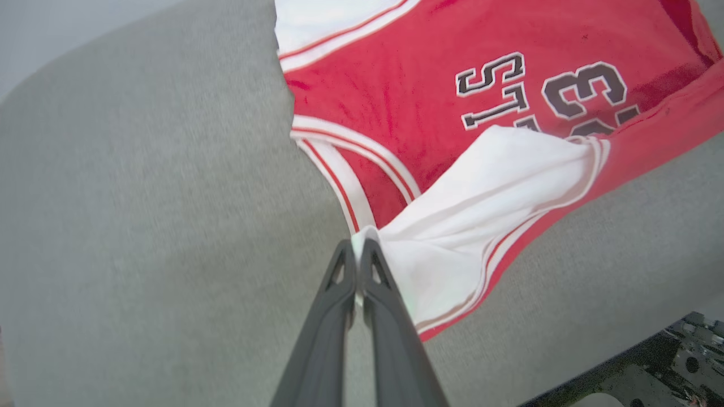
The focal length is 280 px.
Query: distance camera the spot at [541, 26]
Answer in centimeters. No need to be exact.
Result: ~26 centimeters
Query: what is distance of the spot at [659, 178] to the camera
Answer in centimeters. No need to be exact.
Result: ~24 centimeters
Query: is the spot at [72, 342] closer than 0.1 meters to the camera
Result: nope
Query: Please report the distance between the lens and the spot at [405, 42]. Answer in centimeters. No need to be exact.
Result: ~26 centimeters
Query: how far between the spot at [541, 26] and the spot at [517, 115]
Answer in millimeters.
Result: ~100 millimeters
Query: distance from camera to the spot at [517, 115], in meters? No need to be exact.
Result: ~0.24 meters
